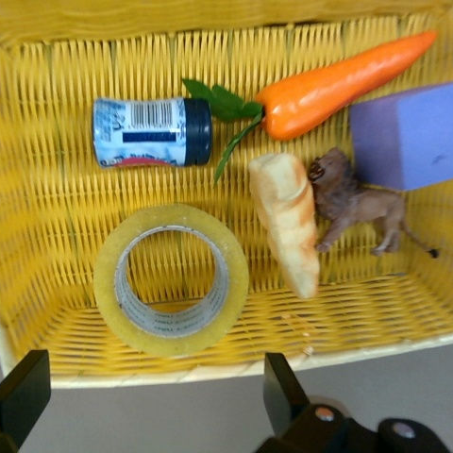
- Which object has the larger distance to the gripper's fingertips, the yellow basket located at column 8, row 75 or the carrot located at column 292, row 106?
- the yellow basket
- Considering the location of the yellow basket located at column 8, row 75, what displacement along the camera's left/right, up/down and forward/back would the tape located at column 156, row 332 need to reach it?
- 0.104 m to the left, then 0.185 m up, then 0.010 m back
